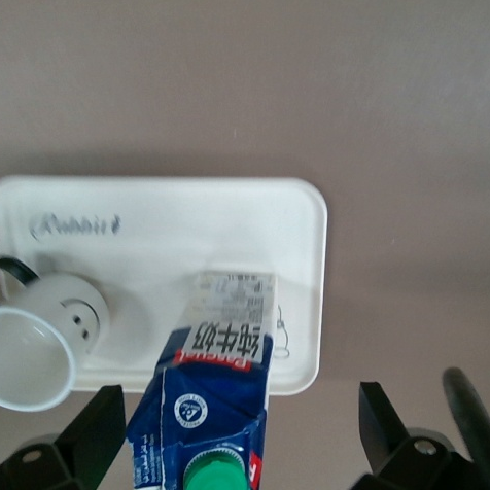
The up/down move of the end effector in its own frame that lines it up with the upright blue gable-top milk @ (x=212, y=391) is 2.4 cm down.
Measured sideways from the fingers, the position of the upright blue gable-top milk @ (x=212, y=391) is 1.8 cm left.
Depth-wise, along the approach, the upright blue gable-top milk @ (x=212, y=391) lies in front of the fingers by 4.6 cm.
